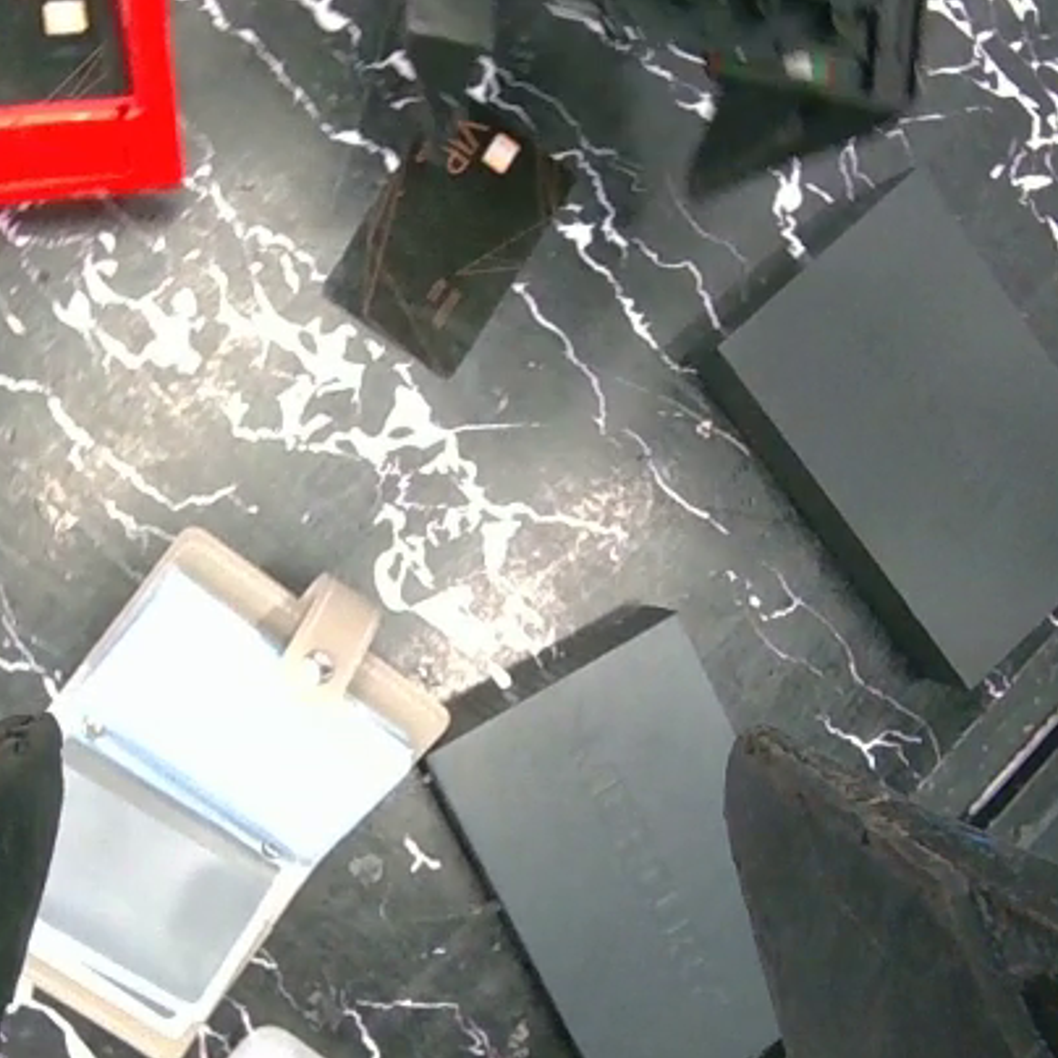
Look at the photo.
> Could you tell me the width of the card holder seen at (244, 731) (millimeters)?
roughly 99 mm
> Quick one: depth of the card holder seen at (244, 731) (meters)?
roughly 0.353 m
